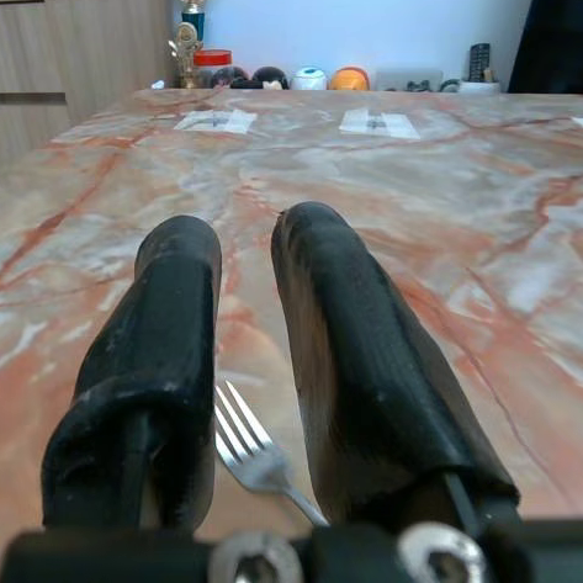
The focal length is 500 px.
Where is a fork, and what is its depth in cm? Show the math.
Pixel: (239, 435)
Edges: (236, 479), (279, 448)
Size in pixels = sqrt((279 - 236)**2 + (479 - 448)**2) = 53 px
Real size ~ 2.4 cm
Depth = focal length * real size / size in pixels = 500 * 2.4 / 53 = 22.6 cm
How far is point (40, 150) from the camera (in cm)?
61.0
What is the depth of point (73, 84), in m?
0.91
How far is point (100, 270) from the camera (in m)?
0.36
